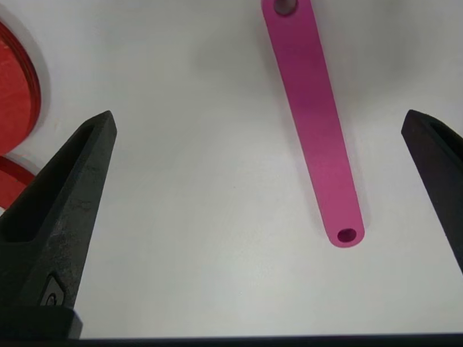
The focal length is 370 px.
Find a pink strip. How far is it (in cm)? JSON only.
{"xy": [292, 28], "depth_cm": 13.7}
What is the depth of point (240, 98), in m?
0.156
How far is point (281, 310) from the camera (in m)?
0.212
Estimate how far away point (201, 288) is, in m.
0.206
